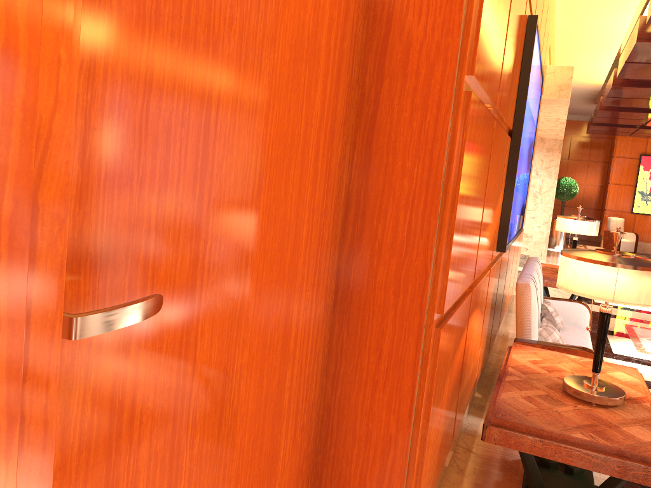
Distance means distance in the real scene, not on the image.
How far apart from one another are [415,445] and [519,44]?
2.26 meters

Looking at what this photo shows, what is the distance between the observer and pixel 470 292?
2604 millimetres

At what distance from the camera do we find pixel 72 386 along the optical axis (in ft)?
2.93

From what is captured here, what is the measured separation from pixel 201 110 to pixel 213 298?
413 mm

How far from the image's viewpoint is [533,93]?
415cm

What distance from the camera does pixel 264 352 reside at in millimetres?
1518

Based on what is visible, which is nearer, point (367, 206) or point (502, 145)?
point (367, 206)

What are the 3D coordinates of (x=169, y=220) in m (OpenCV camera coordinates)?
(-0.29, 0.00, 1.06)

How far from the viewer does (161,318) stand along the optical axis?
1082mm

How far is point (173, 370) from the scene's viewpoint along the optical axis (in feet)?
3.75

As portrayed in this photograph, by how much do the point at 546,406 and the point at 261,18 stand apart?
81.4 inches

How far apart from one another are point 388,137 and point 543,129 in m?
10.4

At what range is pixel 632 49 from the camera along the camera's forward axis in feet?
21.6

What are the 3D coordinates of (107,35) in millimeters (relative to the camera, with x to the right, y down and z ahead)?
(-334, -286, 865)

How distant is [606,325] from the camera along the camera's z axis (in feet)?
8.51

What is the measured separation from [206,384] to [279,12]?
89 centimetres

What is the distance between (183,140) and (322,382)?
3.90ft

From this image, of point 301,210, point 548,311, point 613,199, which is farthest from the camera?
point 613,199

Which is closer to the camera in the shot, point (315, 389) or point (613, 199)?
point (315, 389)

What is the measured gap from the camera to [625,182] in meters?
16.7

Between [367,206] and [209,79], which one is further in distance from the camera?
[367,206]

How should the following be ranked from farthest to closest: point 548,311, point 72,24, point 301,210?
point 548,311 > point 301,210 > point 72,24

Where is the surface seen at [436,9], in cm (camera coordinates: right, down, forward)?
(35, -67, 179)
